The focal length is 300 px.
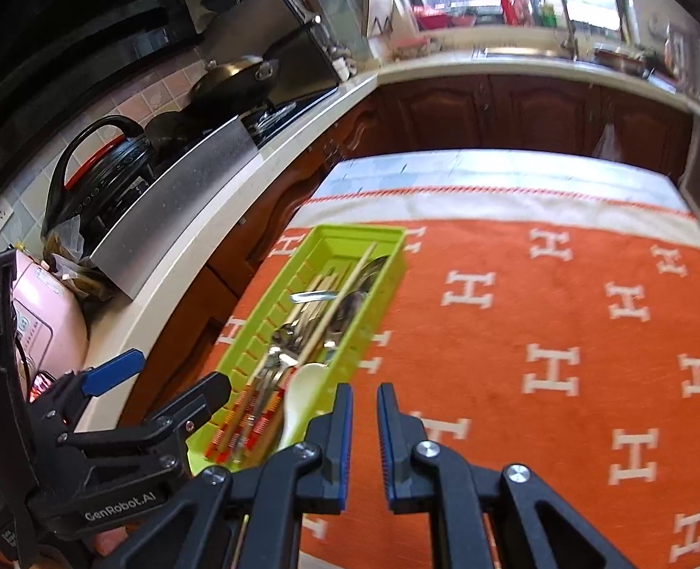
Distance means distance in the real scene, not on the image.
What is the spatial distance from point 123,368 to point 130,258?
219 mm

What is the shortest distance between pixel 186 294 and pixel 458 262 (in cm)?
35.2

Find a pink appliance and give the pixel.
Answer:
(48,315)

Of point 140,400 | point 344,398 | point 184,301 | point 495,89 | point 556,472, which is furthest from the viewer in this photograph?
point 495,89

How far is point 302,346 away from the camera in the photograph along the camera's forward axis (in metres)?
0.28

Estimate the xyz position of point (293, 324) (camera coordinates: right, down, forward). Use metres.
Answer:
(-0.061, 0.042, 0.311)

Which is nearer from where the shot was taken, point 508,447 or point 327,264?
point 508,447

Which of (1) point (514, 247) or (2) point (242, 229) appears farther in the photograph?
(2) point (242, 229)

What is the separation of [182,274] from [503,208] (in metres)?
0.42

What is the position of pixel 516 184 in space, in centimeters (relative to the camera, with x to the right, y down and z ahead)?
(23.4, -15.0, 35.8)

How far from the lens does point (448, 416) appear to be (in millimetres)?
204

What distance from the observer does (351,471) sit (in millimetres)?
199

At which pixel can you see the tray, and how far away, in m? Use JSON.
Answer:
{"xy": [392, 262], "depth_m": 0.273}

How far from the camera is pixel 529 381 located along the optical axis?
19.6 centimetres

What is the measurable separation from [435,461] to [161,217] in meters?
0.44

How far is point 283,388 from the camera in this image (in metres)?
0.26

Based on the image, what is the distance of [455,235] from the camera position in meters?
0.33

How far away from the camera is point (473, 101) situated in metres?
0.74

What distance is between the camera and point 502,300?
253 mm
